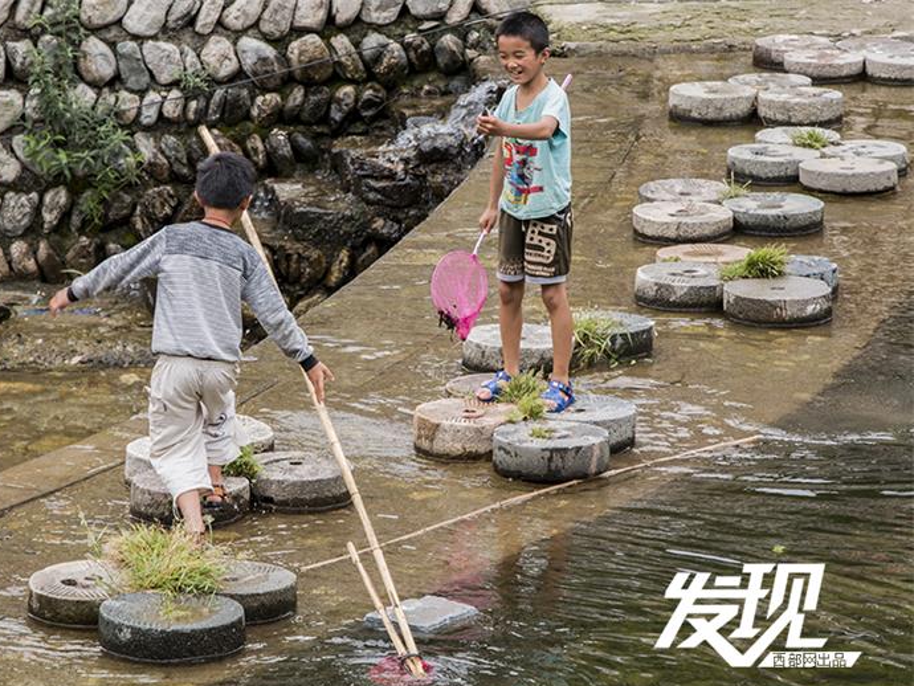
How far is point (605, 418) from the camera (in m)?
12.91
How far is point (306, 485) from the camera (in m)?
12.03
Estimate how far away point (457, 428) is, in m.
12.91
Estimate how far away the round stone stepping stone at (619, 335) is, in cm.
1491.3
